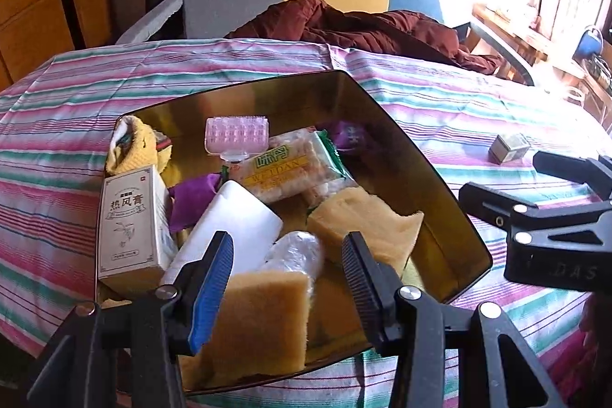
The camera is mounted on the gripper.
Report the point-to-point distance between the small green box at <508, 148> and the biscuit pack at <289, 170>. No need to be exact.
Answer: 299 millimeters
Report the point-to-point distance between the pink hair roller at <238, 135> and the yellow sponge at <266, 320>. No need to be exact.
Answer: 190 millimeters
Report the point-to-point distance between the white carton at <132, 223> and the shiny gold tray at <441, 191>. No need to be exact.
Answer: 247 millimeters
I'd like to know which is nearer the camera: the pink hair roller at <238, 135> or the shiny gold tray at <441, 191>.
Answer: The shiny gold tray
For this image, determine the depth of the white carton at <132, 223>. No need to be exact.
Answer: 183 millimeters
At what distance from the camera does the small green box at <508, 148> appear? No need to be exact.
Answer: 294 millimeters
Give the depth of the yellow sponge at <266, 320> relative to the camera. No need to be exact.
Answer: 133 millimeters
